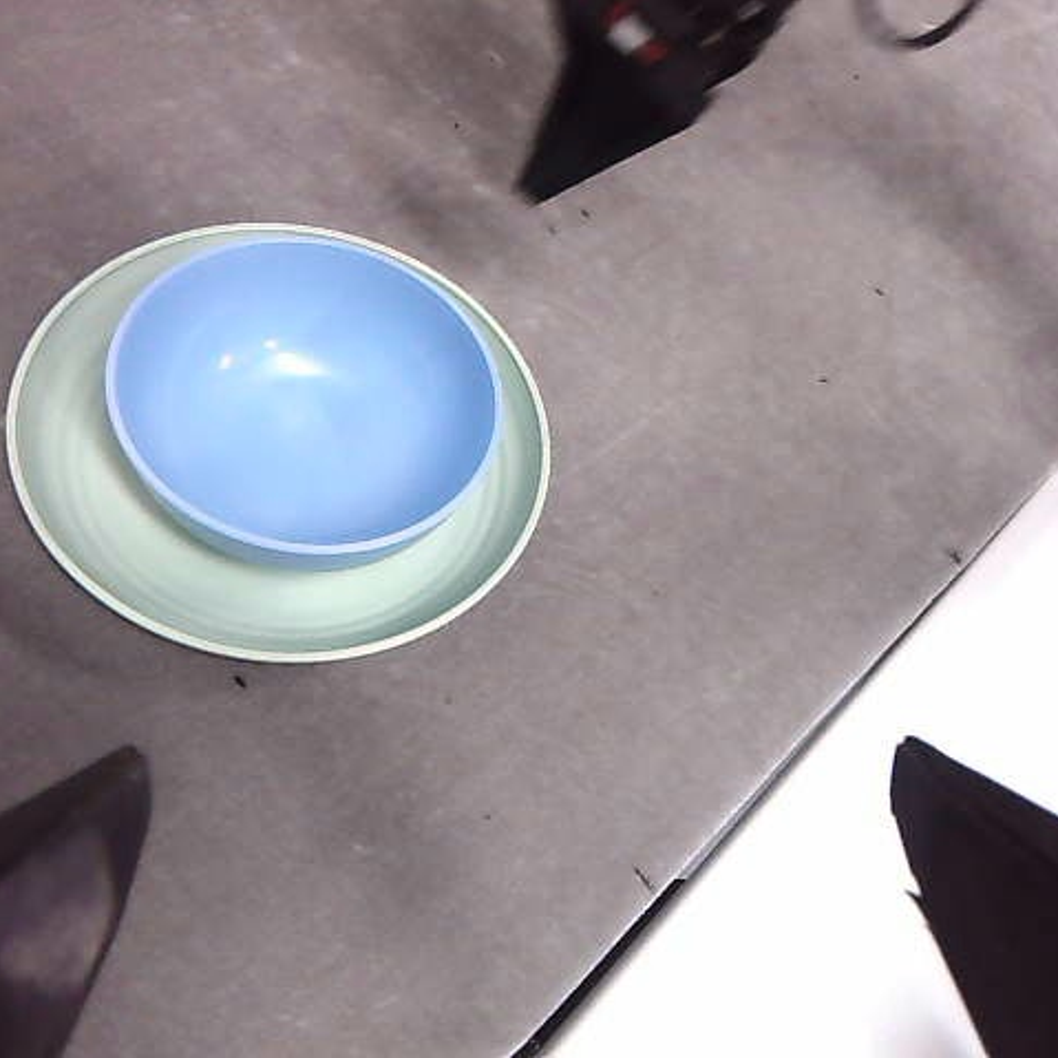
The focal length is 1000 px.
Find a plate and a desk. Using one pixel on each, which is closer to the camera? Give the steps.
Plate: at (76, 515), depth ≈ 35.8 cm
Desk: at (774, 396), depth ≈ 48.7 cm
Compare the depths: 35.8 < 48.7
Answer: plate
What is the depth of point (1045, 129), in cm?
66.7
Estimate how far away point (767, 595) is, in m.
0.43
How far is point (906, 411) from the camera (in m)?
0.51
